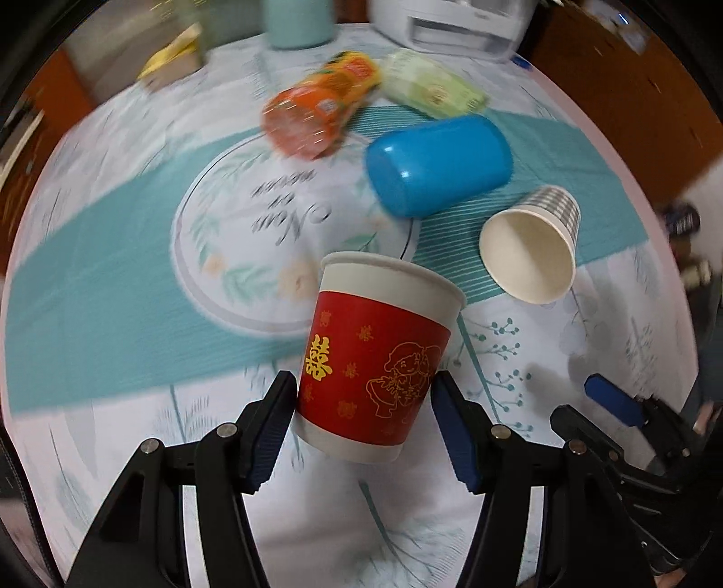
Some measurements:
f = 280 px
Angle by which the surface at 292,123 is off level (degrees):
89
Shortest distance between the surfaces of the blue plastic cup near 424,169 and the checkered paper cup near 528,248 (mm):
21
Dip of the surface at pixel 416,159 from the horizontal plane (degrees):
24
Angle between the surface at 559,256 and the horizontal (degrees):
73
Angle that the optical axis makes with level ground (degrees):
71
